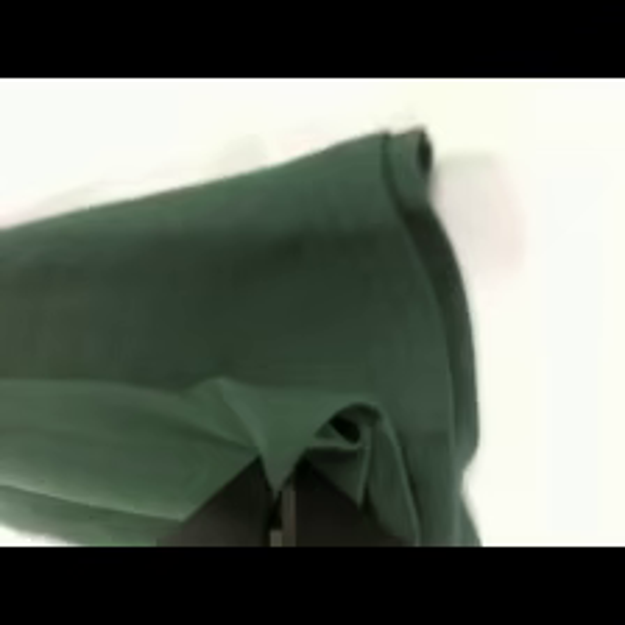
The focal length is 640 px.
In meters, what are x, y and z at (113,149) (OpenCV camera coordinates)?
(-0.067, -0.084, 0.270)

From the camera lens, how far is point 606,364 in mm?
184

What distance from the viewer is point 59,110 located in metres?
0.283

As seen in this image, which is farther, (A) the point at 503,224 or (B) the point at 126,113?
(B) the point at 126,113

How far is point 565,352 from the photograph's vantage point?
19.0 cm

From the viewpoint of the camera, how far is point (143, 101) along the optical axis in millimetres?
254

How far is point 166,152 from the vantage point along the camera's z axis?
0.256 m

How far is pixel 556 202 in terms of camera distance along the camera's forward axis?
0.596ft

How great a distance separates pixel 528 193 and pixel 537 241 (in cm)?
1.4

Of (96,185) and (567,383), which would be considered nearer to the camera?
(567,383)

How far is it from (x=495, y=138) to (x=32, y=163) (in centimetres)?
21.5

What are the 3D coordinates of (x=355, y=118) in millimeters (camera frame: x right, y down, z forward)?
(27, -74, 207)

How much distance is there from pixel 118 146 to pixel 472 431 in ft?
0.594

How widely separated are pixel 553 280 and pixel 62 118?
215 millimetres

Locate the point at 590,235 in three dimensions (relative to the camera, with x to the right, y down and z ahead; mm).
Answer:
(88, -31, 178)

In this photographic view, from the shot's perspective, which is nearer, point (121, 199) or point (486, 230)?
point (486, 230)

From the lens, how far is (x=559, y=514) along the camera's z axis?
0.203 m

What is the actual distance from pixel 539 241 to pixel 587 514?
85mm

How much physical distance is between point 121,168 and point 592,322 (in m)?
0.192

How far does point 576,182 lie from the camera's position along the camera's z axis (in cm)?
17.7

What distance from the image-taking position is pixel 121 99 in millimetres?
261
